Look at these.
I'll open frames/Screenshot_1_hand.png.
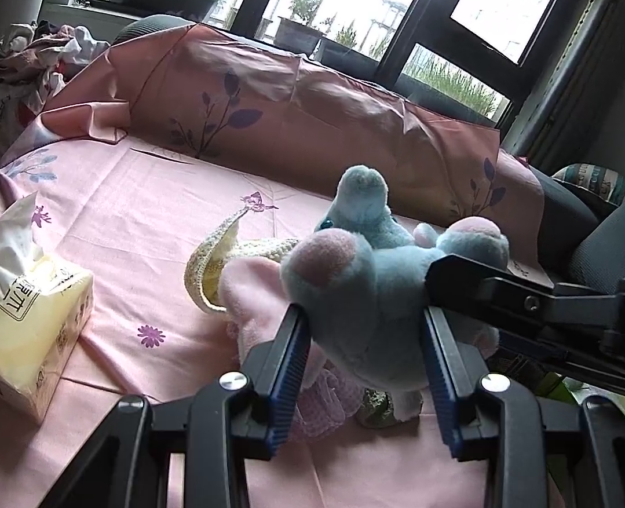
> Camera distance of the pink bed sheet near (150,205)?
It's 409 millimeters away.
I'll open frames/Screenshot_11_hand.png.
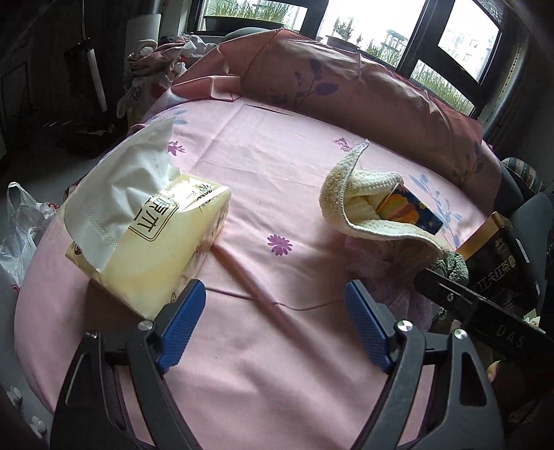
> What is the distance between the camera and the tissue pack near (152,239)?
Estimated at 115 millimeters.
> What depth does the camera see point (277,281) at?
About 181 millimeters from the camera.
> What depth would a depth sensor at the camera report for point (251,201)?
The camera is 234 millimeters from point (251,201).
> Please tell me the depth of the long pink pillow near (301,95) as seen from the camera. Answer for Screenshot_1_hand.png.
608 millimeters.
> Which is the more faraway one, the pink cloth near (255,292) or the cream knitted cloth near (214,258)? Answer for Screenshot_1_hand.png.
The cream knitted cloth, it's more distant.
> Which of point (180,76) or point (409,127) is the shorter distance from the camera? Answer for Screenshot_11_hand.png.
Point (180,76) is closest.
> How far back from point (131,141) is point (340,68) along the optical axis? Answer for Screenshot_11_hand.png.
It's 301 millimeters farther away.
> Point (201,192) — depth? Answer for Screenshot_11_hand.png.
About 154 millimeters from the camera.
